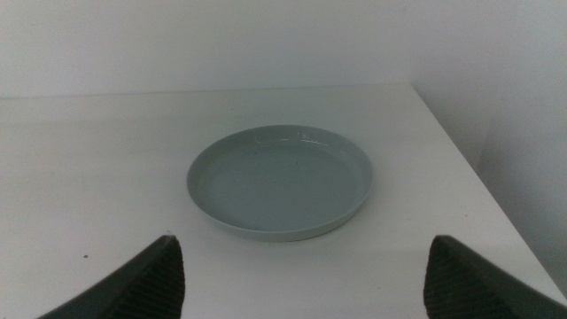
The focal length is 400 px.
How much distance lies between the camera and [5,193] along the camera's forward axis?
405mm

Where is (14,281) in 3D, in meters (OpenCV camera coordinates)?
(-0.210, 0.096, 0.313)

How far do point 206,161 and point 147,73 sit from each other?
26.3cm

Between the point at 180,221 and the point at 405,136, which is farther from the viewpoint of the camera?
the point at 405,136

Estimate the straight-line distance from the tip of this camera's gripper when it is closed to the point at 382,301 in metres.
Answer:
0.20

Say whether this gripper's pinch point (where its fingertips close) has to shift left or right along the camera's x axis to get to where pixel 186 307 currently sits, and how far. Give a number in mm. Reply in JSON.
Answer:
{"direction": "left", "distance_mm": 77}

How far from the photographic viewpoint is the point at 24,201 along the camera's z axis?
1.293 feet

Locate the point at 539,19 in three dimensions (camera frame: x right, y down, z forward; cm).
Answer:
(33.8, -18.4, 52.9)

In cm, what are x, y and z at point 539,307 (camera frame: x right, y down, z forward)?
(5.0, 2.9, 7.8)

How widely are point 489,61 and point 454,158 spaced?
25.6cm

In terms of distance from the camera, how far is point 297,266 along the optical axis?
12.59 inches

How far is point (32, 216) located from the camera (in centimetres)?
37.5

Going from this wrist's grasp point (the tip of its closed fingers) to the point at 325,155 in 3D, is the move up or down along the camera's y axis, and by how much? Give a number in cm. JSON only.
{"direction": "up", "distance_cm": 3.5}

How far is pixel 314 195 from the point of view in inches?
15.22

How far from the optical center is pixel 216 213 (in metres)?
0.37

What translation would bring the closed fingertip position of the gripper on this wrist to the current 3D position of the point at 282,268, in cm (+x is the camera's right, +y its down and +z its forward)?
(-0.8, 5.6, 19.9)

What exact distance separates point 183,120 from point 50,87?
244mm

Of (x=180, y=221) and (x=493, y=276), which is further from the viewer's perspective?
(x=180, y=221)

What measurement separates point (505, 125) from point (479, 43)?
131mm

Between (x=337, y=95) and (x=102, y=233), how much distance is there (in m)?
0.38

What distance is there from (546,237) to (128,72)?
24.74 inches

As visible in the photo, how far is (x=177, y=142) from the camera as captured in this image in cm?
49.0

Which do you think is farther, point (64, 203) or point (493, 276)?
point (64, 203)

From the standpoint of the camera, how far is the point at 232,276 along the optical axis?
0.31 m

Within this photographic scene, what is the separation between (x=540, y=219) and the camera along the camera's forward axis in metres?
0.54

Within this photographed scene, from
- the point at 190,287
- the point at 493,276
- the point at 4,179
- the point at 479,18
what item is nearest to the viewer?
the point at 493,276

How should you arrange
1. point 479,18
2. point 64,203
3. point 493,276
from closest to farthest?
point 493,276, point 64,203, point 479,18
